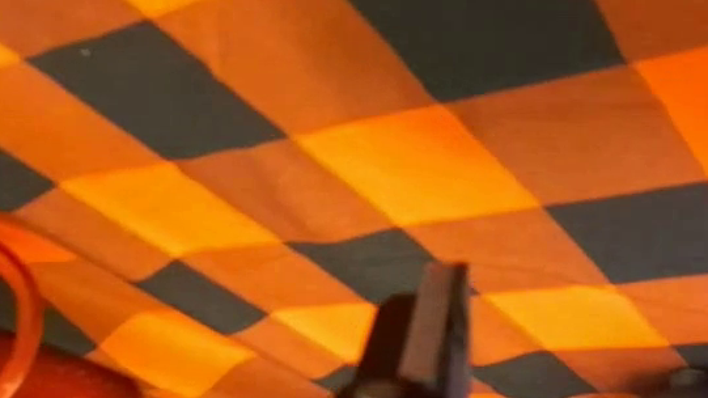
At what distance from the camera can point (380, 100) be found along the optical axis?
0.185 meters

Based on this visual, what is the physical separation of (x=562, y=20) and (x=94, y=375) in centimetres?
27.1

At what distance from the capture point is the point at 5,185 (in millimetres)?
271

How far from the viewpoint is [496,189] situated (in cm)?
20.4

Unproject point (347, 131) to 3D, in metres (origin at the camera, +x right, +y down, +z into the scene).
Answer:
(-0.001, -0.014, 0.200)

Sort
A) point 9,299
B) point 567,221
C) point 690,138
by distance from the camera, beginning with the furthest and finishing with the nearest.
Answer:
point 9,299
point 567,221
point 690,138

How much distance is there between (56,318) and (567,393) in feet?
0.562

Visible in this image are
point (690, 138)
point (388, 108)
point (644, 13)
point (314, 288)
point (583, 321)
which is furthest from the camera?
point (314, 288)

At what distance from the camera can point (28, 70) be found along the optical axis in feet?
0.700

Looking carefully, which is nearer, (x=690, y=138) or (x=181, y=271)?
(x=690, y=138)

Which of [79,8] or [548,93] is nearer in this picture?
[548,93]

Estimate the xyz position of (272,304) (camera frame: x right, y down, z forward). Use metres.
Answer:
(-0.024, 0.032, 0.306)

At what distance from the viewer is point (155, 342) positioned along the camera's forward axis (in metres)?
0.354

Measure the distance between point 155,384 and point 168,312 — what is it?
5.8 cm

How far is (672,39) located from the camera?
0.474ft

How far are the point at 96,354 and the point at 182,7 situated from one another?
21.2 cm

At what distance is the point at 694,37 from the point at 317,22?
6.5 cm

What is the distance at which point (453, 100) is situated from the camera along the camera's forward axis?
0.178 m

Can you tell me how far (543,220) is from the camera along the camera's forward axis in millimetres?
211

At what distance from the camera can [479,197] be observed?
20.9 cm

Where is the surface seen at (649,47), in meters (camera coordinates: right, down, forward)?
(0.047, -0.024, 0.148)

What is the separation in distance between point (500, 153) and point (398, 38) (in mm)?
37
